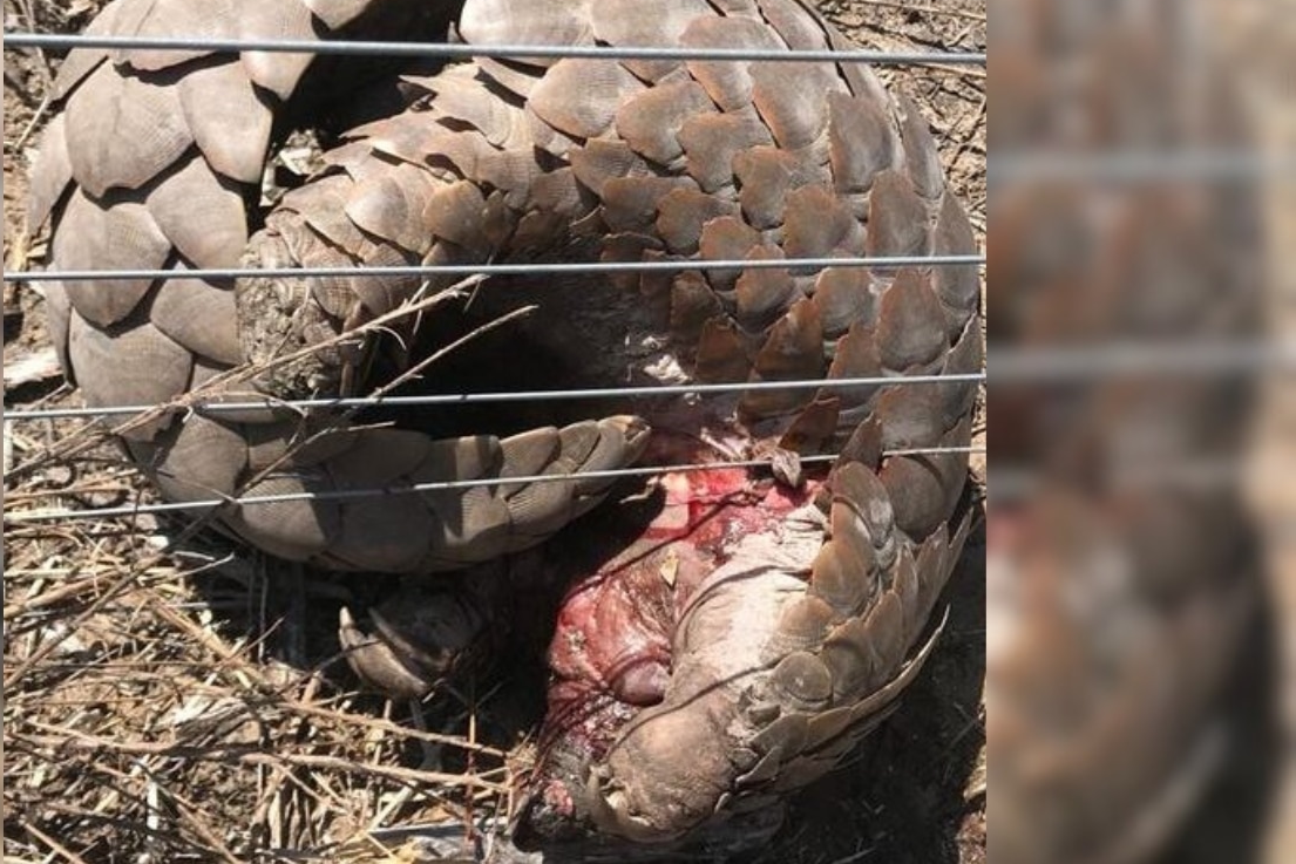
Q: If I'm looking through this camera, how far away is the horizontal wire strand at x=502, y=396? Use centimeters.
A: about 93.0 centimeters
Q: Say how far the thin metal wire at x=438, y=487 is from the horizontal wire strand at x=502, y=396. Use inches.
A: about 4.7 inches
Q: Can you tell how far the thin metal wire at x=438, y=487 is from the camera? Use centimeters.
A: about 104.0 centimeters
